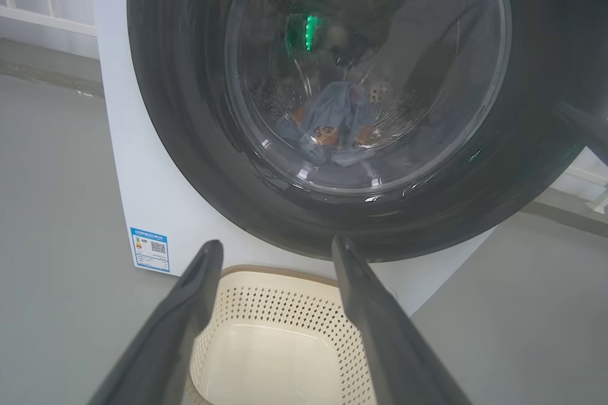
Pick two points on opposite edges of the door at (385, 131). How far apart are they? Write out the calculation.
True span ≈ 43.2 cm
Edges: (156, 131), (573, 131)
Span in pixels = 573 − 156 = 417 px
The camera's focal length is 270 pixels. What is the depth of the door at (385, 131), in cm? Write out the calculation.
Depth = focal length × true span / span in pixels = 270 × 43.2 / 417 = 28.0 cm
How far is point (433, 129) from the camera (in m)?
0.326
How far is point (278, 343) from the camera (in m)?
0.495
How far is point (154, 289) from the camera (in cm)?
50.5
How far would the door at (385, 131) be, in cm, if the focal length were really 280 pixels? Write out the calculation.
Depth = focal length × true span / span in pixels = 280 × 43.2 / 417 = 29.0 cm
